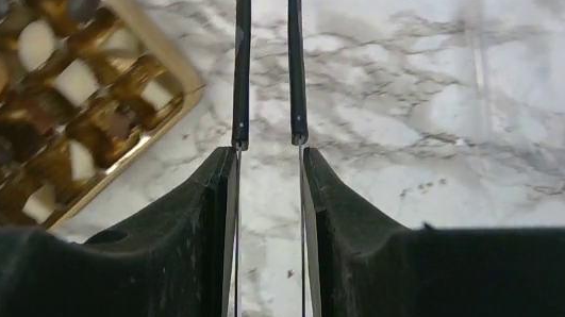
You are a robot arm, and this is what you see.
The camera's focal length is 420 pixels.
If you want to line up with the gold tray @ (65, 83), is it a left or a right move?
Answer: left
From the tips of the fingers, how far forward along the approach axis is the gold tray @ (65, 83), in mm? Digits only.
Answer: 133
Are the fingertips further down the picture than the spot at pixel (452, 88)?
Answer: yes
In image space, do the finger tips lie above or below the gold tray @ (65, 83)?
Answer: below
